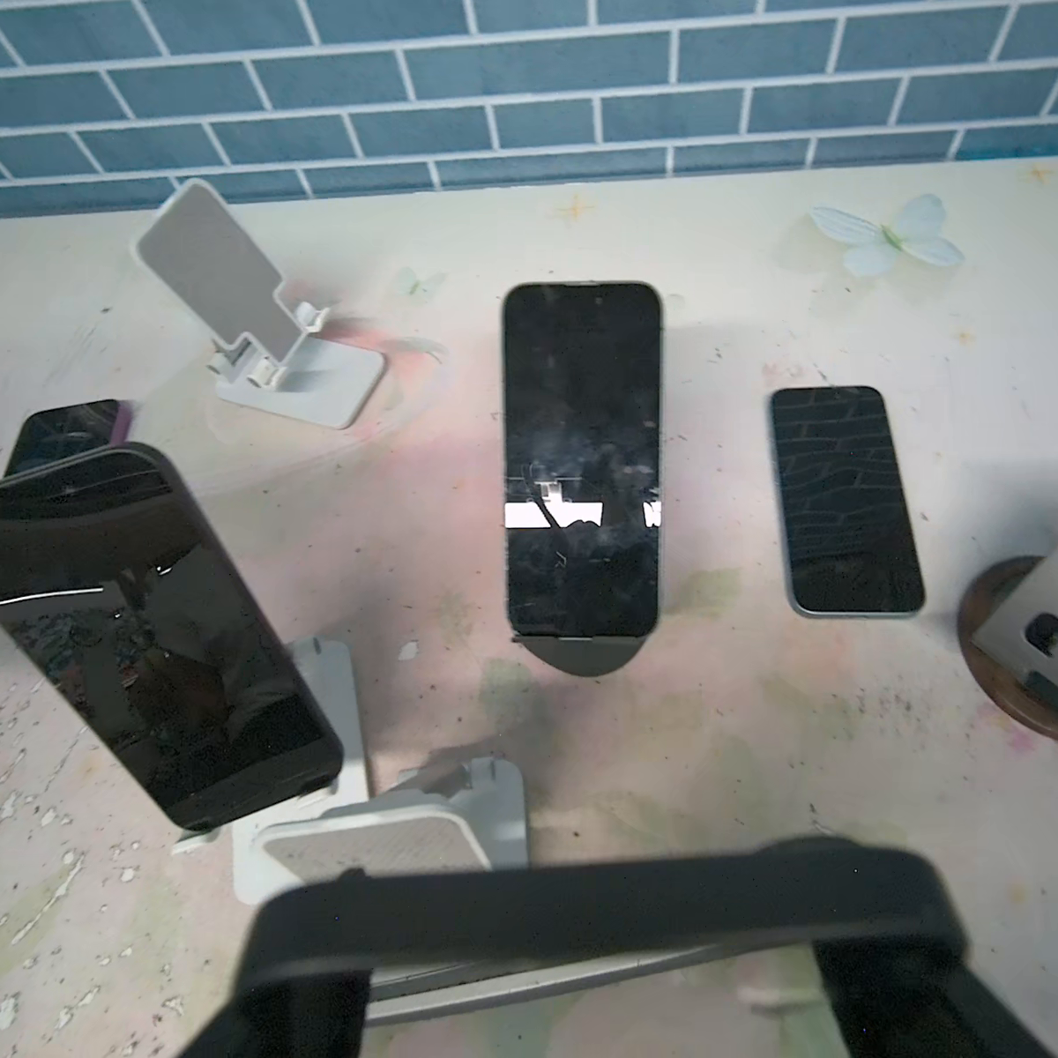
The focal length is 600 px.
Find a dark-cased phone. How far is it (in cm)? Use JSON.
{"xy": [85, 545], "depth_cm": 19.2}
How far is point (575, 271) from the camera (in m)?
0.476
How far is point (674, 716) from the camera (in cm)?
30.9
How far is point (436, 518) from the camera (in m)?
0.374
